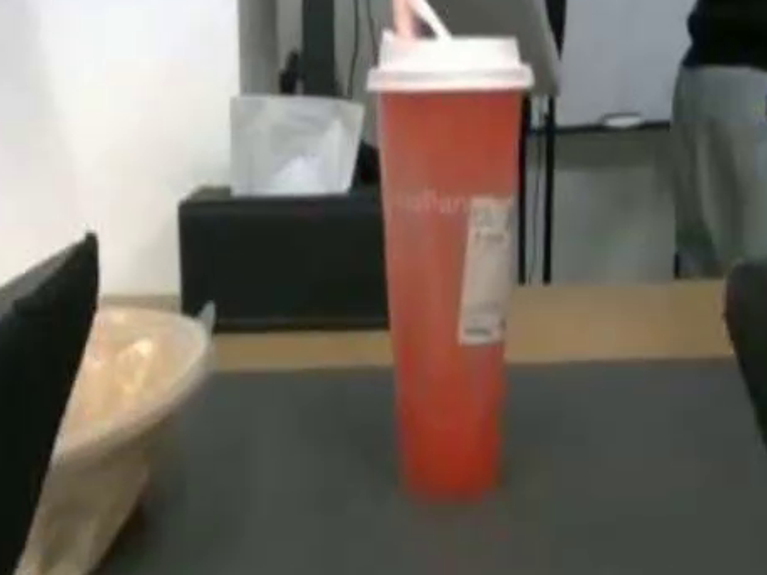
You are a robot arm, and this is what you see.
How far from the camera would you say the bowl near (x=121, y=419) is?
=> 0.354 m
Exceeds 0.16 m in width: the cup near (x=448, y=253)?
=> no
